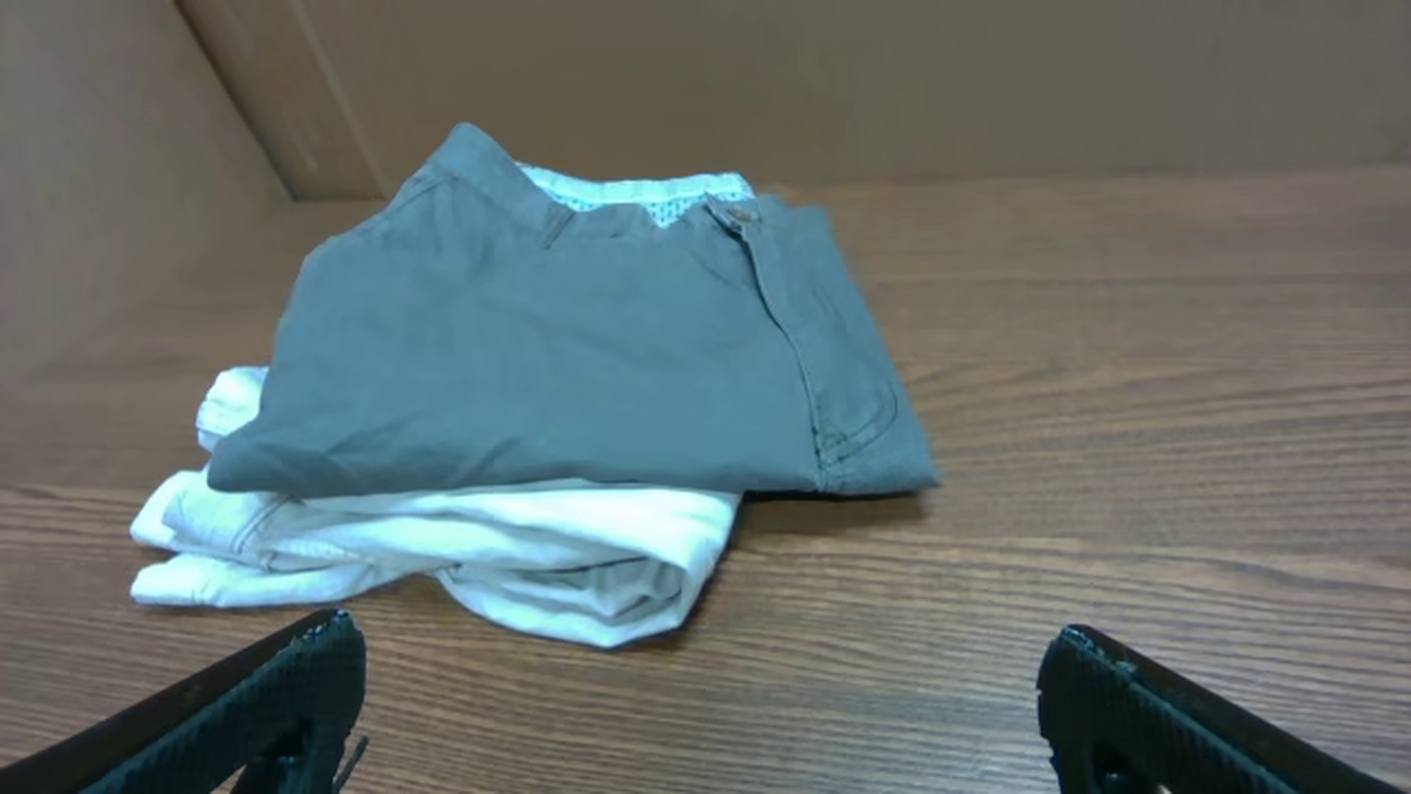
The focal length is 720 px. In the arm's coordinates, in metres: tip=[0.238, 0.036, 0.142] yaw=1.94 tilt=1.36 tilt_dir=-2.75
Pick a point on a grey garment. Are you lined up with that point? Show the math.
Grey garment: at (576, 331)
Going straight down, the gripper lands: below the picture
Offset right in the picture ~ -0.069 m
Offset up in the picture ~ 0.225 m
Picture right, in the arm's axes = (cos(yaw), sin(yaw)) = (cos(1.94), sin(1.94)) = (-0.361, 0.933)
Picture up, in the arm's axes = (-sin(yaw), cos(yaw)) = (-0.933, -0.361)
Move = offset right * picture right + offset up * picture up = -0.069 * (-0.361, 0.933) + 0.225 * (-0.933, -0.361) = (-0.185, -0.146) m
Target = tip + move = (0.238, 0.036) + (-0.185, -0.146) = (0.053, -0.110) m
Distance to move = sqrt((-0.185)**2 + (-0.146)**2) = 0.236 m
Lined up (within 0.02 m)? 0.236 >= 0.02, so no
